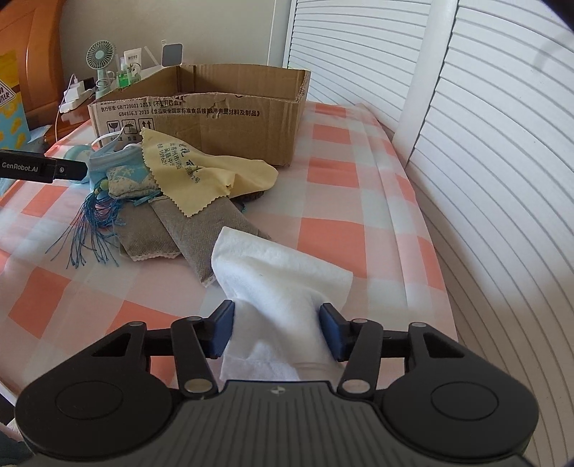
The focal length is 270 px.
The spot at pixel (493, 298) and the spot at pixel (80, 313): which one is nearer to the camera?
The spot at pixel (80, 313).

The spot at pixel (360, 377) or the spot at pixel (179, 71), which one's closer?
The spot at pixel (360, 377).

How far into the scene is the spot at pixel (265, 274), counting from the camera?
15.3 cm.

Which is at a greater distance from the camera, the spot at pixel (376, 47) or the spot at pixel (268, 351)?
The spot at pixel (376, 47).

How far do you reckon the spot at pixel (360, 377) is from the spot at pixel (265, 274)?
9.5 cm.

